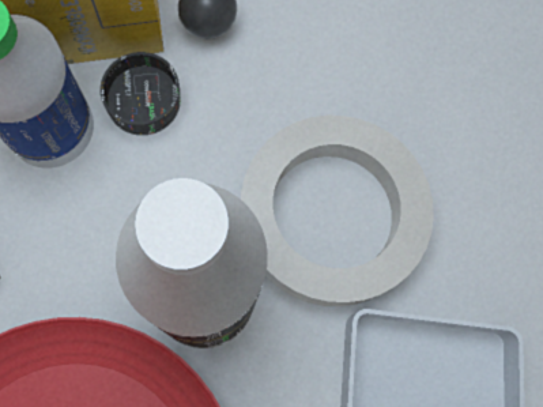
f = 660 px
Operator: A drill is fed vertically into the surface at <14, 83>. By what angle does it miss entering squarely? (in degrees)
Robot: 60°
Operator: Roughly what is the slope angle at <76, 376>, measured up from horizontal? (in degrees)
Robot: 0°
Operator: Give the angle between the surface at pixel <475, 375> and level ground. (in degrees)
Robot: 0°
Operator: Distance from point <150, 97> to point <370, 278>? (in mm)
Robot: 181 mm
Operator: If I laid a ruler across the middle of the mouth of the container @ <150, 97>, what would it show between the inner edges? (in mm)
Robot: 47 mm
